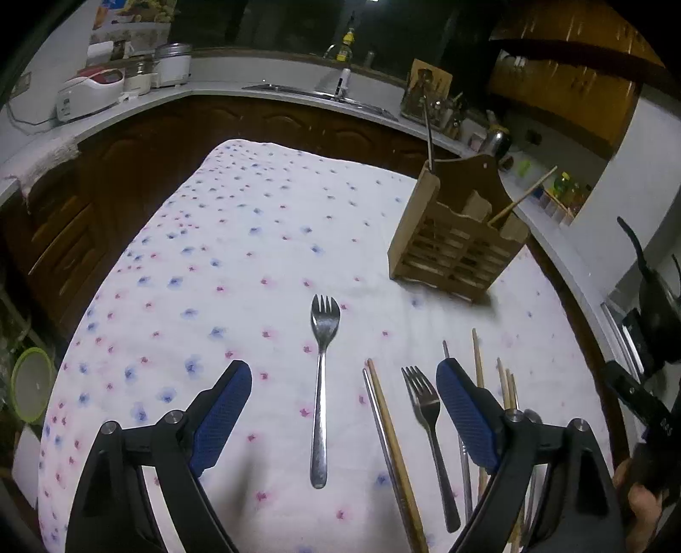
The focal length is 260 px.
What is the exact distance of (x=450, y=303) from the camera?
0.346 metres

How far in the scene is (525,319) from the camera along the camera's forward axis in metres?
0.384

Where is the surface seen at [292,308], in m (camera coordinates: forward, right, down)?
(0.271, -0.052, 0.017)

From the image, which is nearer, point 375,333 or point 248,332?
point 248,332

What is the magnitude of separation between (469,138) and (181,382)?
2.197 meters

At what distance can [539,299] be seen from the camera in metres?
0.448

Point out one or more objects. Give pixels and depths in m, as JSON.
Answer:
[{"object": "grey counter", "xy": [264, 92], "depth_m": 0.982}, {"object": "wooden utensil holder", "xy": [458, 238], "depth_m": 0.285}, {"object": "flowered tablecloth", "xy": [238, 238], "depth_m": 0.318}, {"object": "steel fork", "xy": [321, 383], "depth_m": 0.226}]

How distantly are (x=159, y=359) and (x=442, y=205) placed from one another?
31.8 centimetres

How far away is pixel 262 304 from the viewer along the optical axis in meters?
0.263

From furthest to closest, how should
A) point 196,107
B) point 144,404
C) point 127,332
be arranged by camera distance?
point 196,107
point 127,332
point 144,404

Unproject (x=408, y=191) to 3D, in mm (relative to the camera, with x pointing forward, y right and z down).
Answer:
(549, 145, -222)

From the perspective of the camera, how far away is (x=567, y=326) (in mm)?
422

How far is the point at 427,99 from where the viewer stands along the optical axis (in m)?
1.306

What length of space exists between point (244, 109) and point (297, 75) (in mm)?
655

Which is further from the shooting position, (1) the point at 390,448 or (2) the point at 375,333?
(2) the point at 375,333

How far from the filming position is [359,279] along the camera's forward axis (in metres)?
0.327

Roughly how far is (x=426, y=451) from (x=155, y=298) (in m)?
0.305

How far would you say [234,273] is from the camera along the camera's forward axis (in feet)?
0.914
